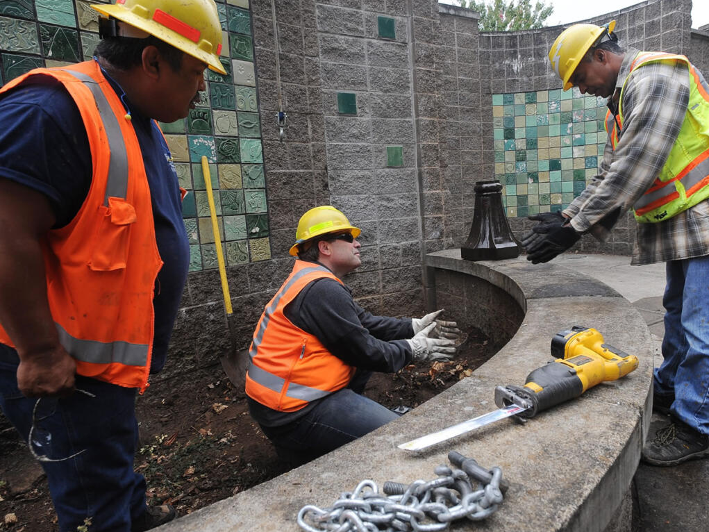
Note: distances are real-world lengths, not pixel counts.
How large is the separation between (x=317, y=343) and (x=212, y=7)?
138cm

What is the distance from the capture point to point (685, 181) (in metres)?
1.99

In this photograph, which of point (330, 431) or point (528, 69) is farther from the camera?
point (528, 69)

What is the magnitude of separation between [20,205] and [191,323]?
2.66 metres

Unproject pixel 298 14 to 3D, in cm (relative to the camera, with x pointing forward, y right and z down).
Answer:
(413, -49, -225)

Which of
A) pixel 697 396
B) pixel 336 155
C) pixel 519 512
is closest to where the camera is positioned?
pixel 519 512

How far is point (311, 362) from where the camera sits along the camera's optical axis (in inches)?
83.2

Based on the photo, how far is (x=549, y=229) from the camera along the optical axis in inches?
95.6

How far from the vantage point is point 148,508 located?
6.36 feet

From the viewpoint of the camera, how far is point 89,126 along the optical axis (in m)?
1.29

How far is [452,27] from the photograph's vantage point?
6.88 meters

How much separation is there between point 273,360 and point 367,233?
282 centimetres

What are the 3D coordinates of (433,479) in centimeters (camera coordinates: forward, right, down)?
(110, 19, 52)

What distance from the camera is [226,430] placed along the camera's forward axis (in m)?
3.09

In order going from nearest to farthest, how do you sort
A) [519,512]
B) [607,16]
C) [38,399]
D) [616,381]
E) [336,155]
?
[519,512], [38,399], [616,381], [336,155], [607,16]

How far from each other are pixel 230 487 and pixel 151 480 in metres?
0.45

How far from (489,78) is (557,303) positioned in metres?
5.73

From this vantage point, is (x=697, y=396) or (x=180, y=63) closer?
(x=180, y=63)

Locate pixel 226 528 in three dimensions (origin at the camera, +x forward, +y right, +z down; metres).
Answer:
(1.06, -0.29, 0.59)

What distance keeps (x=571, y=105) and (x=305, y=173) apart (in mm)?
5005

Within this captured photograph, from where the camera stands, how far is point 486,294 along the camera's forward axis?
14.3ft

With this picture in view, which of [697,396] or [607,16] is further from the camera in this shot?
[607,16]

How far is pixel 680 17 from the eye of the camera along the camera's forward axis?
5951 millimetres
